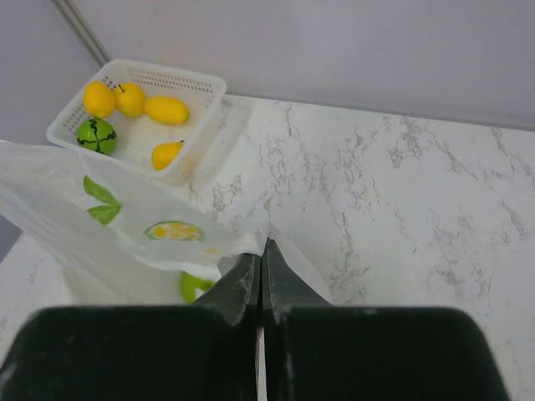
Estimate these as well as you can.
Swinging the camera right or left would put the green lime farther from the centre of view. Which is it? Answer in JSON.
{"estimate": "right"}
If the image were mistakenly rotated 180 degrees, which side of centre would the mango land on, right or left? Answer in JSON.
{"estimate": "right"}
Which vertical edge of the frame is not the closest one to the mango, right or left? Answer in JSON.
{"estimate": "right"}
